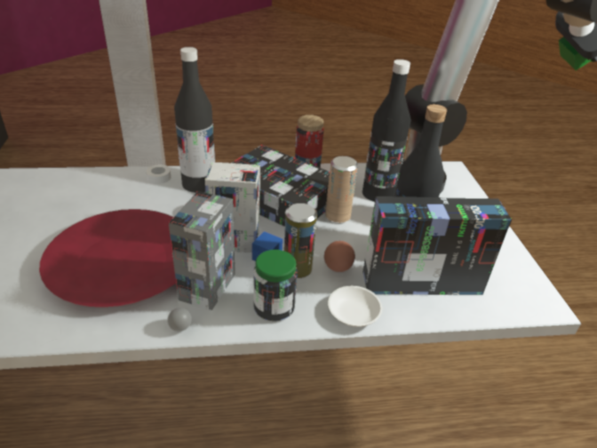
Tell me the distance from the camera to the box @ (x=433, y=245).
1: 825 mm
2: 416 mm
1
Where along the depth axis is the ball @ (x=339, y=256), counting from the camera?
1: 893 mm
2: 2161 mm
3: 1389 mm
1
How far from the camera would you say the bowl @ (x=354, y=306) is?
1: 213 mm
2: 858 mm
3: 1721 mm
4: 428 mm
2
